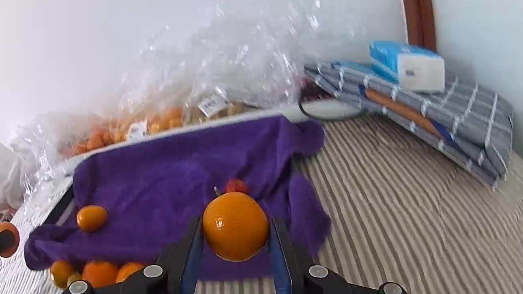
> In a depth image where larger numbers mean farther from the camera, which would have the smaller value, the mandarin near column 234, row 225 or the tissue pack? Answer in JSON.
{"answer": "the mandarin"}
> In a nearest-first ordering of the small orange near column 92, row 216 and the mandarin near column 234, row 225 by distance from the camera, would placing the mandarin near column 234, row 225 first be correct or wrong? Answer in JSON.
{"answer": "correct"}
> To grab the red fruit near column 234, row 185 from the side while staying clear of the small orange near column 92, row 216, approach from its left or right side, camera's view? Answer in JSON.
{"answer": "right"}
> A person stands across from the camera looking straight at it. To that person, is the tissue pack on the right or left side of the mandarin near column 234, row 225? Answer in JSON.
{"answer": "left"}
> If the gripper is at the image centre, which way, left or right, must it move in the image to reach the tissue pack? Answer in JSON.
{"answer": "right"}
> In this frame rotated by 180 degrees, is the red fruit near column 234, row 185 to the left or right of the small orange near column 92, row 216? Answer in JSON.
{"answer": "left"}
